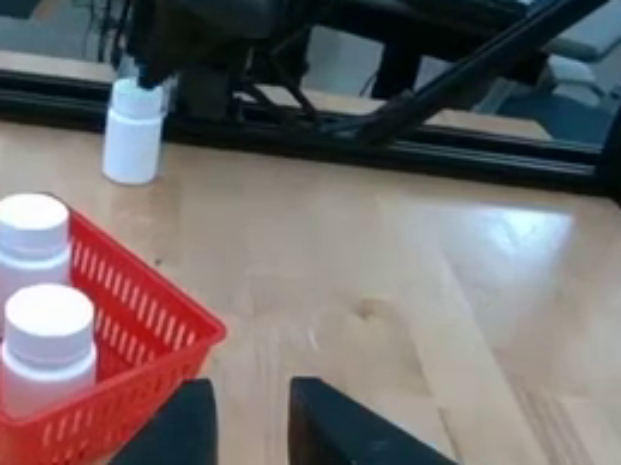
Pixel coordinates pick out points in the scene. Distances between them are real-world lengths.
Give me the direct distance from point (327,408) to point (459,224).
0.539 m

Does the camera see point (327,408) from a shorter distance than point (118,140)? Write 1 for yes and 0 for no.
1

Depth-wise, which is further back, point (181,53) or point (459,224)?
Point (459,224)

